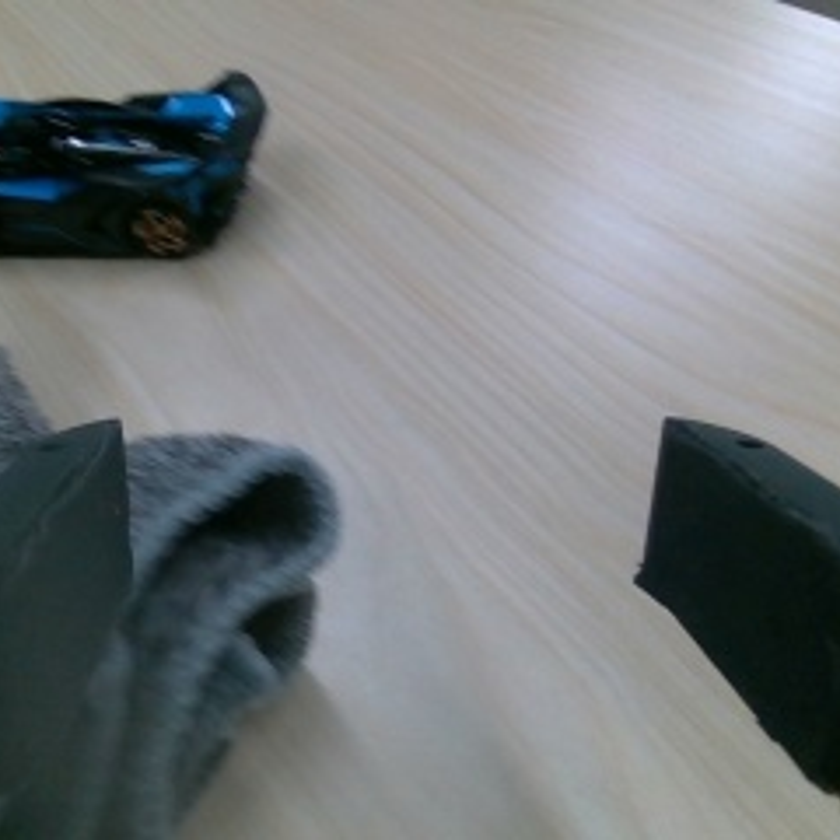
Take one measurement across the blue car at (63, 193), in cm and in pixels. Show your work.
True size ≈ 5.0 cm
Edge pixels: (55, 104), (69, 251)
Apparent size = √((69 - 55)² + (251 - 104)²) = 148 px
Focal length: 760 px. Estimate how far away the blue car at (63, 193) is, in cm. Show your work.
Distance from the camera = focal length × true size / apparent size = 760 × 5.0 / 148 = 25.7 cm
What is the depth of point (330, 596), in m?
0.170
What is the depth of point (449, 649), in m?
0.161
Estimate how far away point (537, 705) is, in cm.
15.2
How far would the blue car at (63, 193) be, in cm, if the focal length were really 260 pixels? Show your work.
Distance from the camera = focal length × true size / apparent size = 260 × 5.0 / 148 = 8.8 cm
